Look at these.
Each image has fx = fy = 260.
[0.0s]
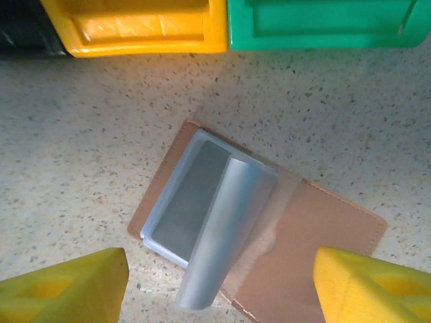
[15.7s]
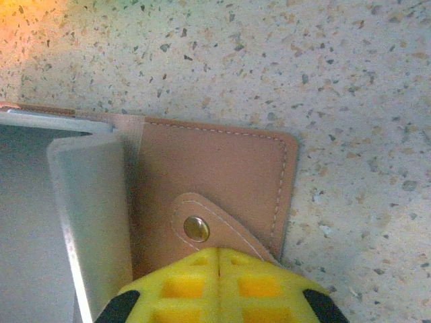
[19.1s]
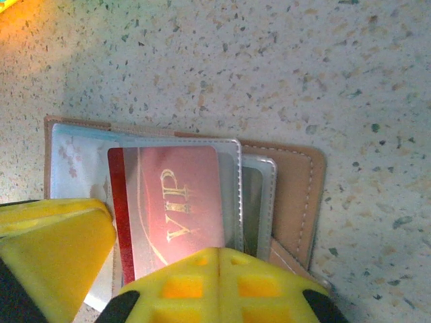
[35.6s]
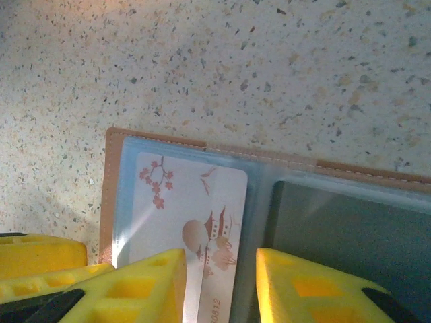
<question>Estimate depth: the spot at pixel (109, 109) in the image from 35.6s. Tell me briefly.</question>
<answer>144 mm from the camera.</answer>
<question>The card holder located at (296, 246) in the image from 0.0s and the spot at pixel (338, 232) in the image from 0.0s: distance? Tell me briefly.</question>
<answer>About 31 mm, straight-line.</answer>
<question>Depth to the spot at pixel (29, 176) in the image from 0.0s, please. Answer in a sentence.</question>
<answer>It's roughly 232 mm from the lens.</answer>
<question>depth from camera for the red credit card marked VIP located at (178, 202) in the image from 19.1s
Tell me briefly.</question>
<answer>97 mm or so.</answer>
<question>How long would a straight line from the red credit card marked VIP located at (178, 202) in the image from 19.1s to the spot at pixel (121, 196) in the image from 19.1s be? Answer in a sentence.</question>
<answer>It comes to 29 mm.</answer>
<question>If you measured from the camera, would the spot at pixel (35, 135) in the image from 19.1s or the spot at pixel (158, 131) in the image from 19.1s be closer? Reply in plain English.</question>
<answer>Looks like the spot at pixel (158, 131) in the image from 19.1s.</answer>
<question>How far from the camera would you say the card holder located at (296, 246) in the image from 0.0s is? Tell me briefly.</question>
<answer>Estimated at 193 mm.</answer>
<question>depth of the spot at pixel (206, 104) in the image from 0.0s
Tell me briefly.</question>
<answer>Maybe 210 mm.</answer>
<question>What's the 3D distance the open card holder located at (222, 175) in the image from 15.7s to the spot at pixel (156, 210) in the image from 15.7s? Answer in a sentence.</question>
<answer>I get 32 mm.</answer>
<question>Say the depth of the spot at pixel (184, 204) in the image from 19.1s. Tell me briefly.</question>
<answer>Close to 96 mm.</answer>
